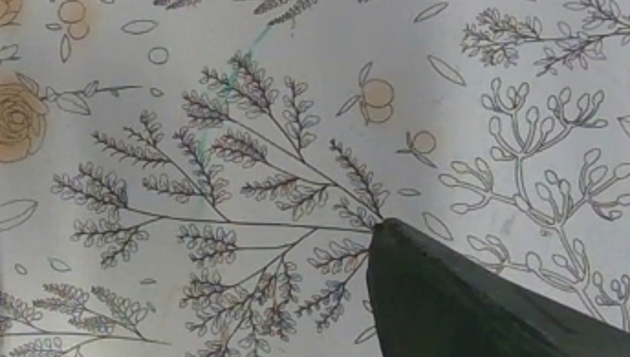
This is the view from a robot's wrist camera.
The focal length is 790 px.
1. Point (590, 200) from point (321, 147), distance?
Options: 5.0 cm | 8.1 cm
8.1 cm
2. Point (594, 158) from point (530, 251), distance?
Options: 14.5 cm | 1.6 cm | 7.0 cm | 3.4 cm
3.4 cm
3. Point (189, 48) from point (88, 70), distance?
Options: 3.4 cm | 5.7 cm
3.4 cm
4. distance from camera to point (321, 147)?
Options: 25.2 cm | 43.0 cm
25.2 cm
